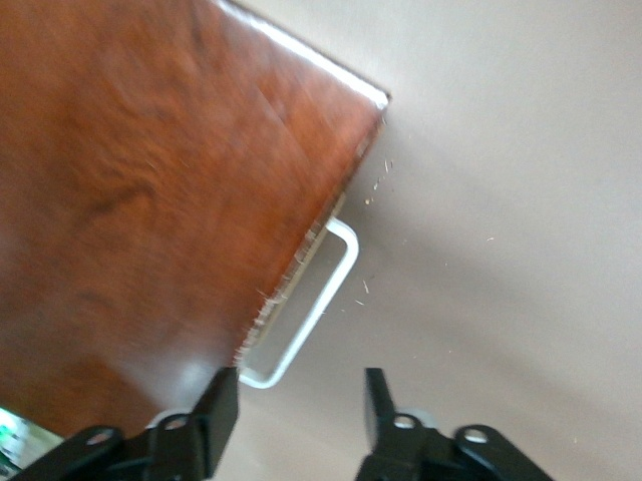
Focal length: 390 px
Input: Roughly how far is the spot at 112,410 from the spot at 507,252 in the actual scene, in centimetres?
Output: 40.8 cm
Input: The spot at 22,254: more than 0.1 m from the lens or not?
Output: Yes
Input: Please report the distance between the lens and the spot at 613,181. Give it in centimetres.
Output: 39.8 cm
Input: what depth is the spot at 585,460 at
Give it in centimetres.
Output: 50.8 cm
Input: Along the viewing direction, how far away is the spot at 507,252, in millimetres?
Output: 432 mm
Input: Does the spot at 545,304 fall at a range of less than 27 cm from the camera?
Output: No
